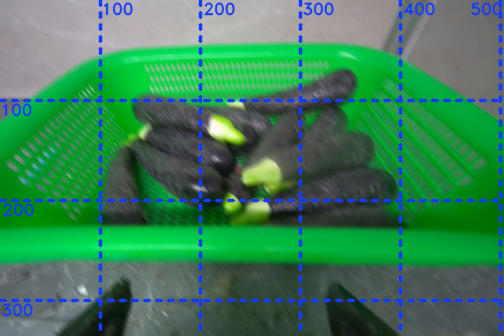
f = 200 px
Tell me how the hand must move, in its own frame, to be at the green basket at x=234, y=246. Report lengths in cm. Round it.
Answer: right by 0 cm; up by 2 cm; forward by 0 cm
